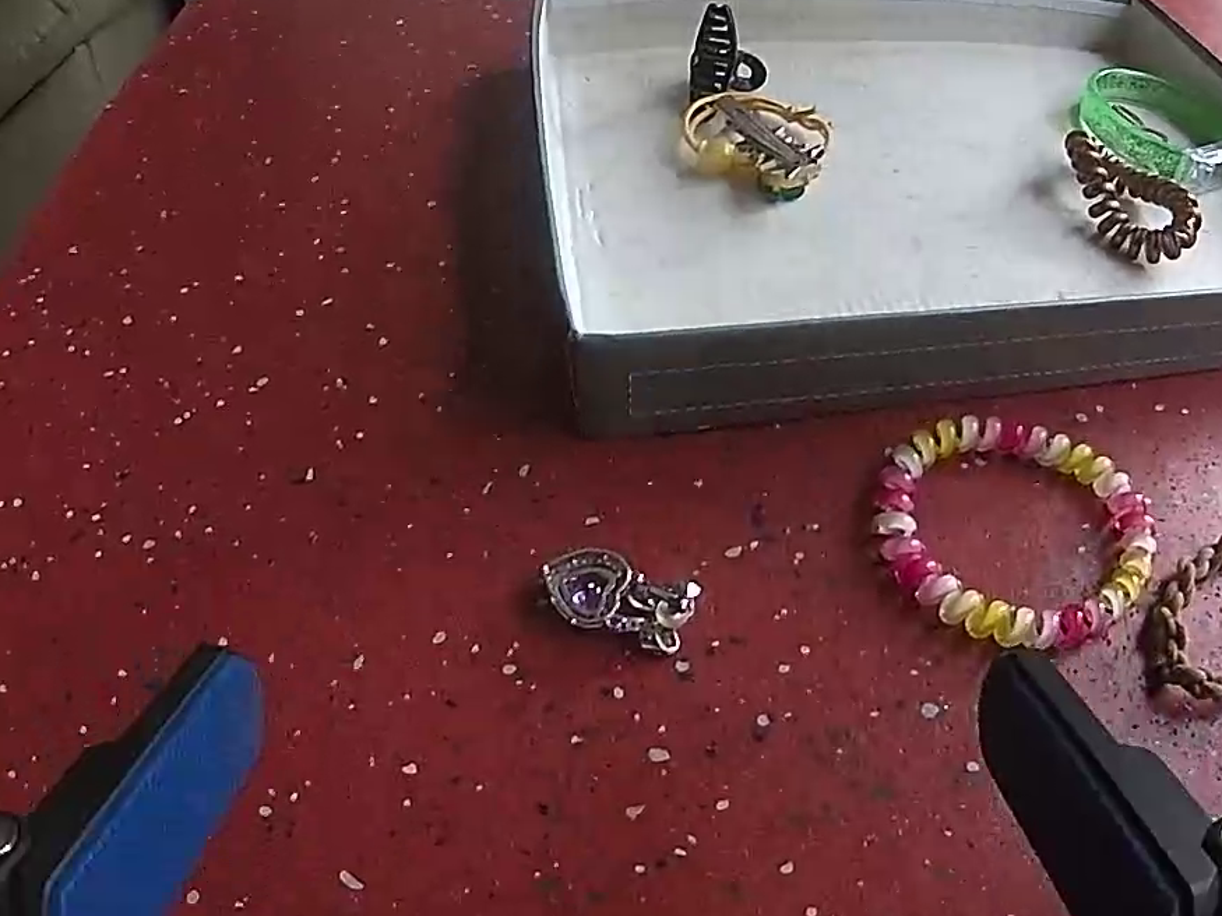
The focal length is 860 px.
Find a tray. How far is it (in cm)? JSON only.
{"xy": [974, 367], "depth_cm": 20.4}
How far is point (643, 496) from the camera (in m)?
0.20
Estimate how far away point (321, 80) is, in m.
0.35
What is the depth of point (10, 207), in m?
0.83
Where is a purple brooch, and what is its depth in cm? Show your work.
Position in the image: (617, 601)
Edge pixels: (541, 571), (688, 621)
Span in the image = sqrt((688 - 541)^2 + (621 - 571)^2) = 155 px
Actual span ≈ 3.4 cm
Depth = focal length * actual span / span in the image = 860 * 3.4 / 155 = 18.9 cm
